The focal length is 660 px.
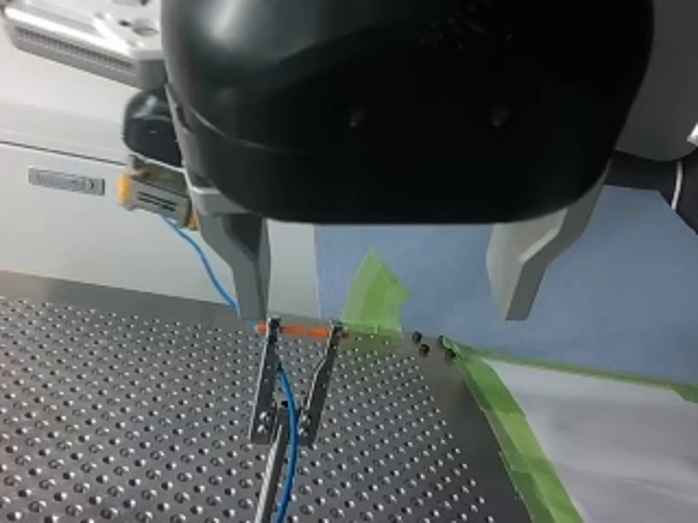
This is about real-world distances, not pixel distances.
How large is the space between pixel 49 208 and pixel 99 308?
53.6 centimetres

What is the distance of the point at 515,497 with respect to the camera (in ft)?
1.617

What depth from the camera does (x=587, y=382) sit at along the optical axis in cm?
74.7

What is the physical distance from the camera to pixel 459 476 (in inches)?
19.79

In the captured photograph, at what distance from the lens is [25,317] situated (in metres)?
0.585

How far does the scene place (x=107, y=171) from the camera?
3.563 ft

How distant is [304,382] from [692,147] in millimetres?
917

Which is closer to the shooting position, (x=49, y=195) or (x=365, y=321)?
(x=365, y=321)

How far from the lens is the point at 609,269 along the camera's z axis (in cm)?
102.1

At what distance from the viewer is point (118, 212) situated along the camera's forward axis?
1103 mm

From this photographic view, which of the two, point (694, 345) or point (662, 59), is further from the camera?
point (662, 59)

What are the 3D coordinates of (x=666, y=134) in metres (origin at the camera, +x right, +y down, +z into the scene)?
(0.549, -0.220, 1.176)

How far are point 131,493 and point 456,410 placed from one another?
30.6cm

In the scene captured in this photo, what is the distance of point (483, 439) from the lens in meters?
0.564

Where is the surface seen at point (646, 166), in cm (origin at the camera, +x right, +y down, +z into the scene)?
(55.2, -17.5, 125.7)

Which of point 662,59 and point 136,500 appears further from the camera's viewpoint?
point 662,59

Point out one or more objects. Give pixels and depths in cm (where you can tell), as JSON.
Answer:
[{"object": "forked clip", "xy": [317, 391], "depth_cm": 30.0}, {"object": "cable", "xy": [293, 447]}]

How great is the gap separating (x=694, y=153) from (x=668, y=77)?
0.148 meters
